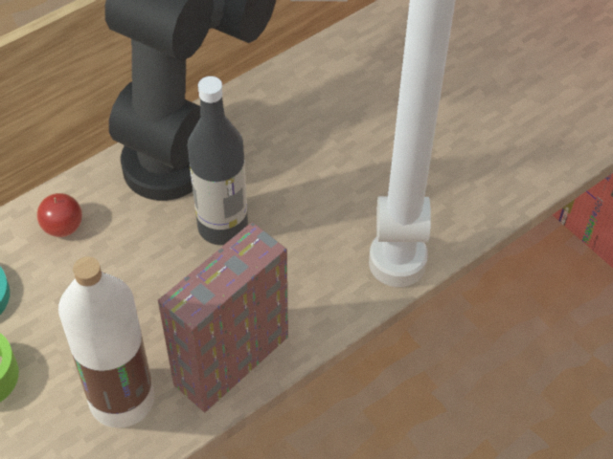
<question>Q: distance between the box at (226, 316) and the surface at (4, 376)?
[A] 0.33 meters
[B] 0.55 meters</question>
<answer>A</answer>
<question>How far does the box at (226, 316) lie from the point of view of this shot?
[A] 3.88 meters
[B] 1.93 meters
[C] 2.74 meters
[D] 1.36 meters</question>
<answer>D</answer>
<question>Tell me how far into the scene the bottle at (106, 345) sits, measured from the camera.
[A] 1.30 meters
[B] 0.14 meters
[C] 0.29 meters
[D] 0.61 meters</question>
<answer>A</answer>
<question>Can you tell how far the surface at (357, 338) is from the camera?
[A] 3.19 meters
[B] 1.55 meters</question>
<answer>B</answer>
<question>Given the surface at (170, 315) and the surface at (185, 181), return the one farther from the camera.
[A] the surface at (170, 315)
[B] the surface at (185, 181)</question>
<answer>B</answer>
